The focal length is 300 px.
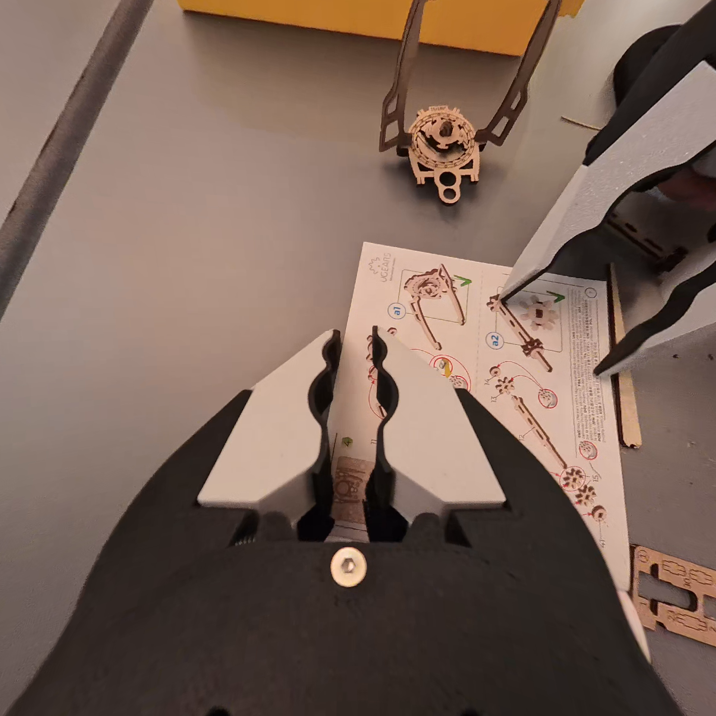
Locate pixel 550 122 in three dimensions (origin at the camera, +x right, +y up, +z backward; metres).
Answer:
(0.135, 0.165, -0.211)

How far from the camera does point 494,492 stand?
0.065 meters

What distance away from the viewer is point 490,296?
170 millimetres

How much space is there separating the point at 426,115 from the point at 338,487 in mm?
221

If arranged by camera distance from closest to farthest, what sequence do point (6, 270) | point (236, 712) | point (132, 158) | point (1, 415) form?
point (236, 712) < point (1, 415) < point (6, 270) < point (132, 158)

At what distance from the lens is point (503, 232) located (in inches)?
7.20

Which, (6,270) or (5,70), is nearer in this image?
(6,270)

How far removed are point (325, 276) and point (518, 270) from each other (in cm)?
10.2

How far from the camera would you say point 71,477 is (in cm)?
13.5

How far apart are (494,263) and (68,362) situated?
0.766ft

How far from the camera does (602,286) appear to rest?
17.4 centimetres

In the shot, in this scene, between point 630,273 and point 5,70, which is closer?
point 630,273

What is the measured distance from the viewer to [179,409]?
0.146m

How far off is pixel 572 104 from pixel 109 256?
12.76 inches

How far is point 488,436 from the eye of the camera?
0.078 metres

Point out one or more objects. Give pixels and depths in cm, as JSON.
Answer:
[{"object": "leaflet", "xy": [484, 387], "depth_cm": 15.3}, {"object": "wooden model", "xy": [445, 143], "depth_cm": 17.6}]

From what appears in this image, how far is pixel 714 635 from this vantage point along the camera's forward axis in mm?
124

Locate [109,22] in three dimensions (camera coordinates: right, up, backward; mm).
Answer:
(-185, 250, -224)
